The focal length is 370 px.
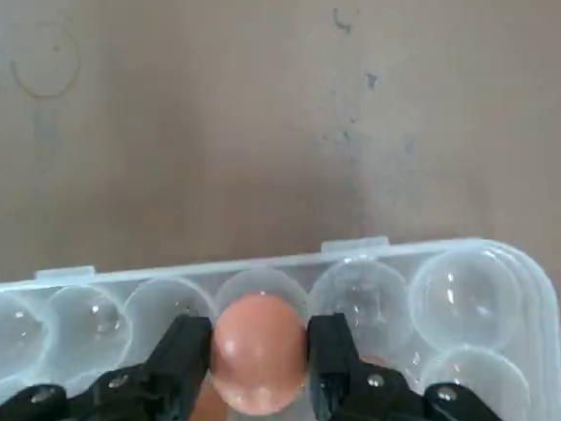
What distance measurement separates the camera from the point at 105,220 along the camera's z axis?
0.716 feet

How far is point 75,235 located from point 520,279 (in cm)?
23.5

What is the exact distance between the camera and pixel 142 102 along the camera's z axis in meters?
0.212

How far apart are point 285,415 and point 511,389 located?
112 millimetres

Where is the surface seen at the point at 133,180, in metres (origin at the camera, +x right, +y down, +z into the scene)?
(-0.084, -0.017, 0.215)

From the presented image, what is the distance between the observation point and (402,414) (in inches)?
3.33

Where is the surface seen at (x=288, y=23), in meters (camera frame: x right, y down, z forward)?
(0.004, -0.100, 0.200)

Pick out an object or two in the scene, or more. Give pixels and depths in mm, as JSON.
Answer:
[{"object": "orange-brown egg", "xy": [258, 348], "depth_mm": 120}]

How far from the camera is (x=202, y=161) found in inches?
8.25

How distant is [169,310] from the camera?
0.197m

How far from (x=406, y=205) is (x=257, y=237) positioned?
0.082 metres

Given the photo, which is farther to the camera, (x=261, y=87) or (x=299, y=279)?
(x=261, y=87)

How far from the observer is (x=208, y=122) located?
0.208m

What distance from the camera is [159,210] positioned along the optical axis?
0.214 meters

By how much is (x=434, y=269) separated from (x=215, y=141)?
0.434ft

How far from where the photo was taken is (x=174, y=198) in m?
0.212

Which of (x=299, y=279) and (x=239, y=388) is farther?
(x=299, y=279)

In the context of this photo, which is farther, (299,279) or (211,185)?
(211,185)
